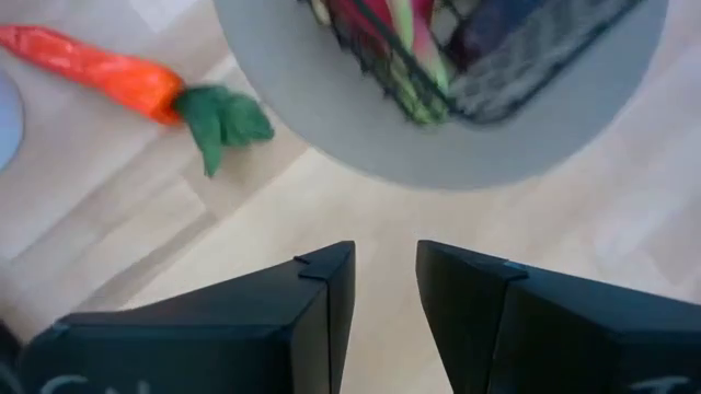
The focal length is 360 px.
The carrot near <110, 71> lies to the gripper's left.
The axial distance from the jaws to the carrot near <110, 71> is 15.2cm.
